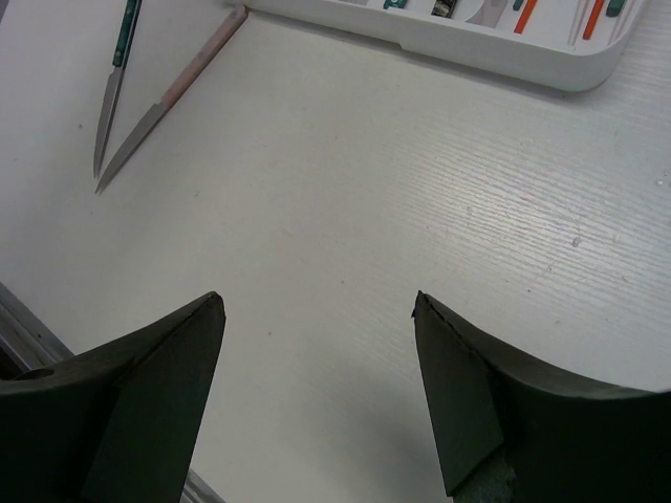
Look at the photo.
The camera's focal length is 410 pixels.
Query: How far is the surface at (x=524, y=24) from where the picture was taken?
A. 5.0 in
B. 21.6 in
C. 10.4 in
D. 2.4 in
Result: C
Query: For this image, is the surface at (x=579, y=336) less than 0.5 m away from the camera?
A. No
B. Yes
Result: B
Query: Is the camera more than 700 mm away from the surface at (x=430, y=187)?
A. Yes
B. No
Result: B
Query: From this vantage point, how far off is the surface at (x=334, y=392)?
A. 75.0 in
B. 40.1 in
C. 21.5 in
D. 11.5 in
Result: D
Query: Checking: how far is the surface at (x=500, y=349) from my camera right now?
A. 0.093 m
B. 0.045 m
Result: A
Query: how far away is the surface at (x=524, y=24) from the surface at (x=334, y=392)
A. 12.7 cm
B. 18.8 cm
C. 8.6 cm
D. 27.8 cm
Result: D
